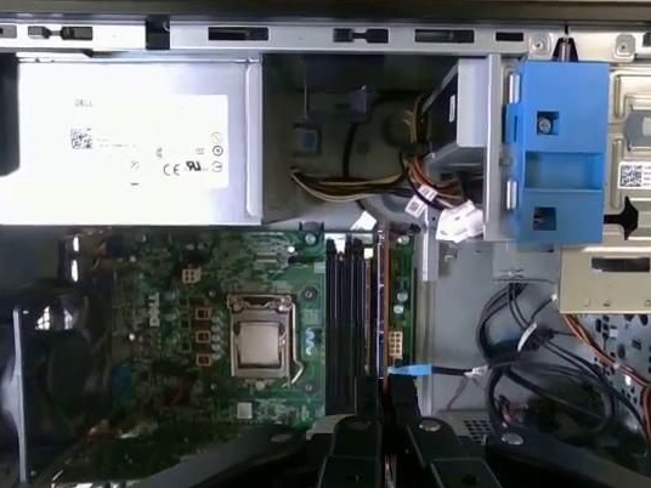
Depth to the spot at (391, 361), please. Report lengths in m. Number only.
Answer: 0.368
Depth to the spot at (626, 172), please. Report lengths in m. Number only.
Answer: 0.219
Depth to the spot at (380, 390), please. Report lengths in m. Number only.
Answer: 0.152
Depth to the spot at (449, 442), please. Report lengths in m. Number only.
Answer: 0.108
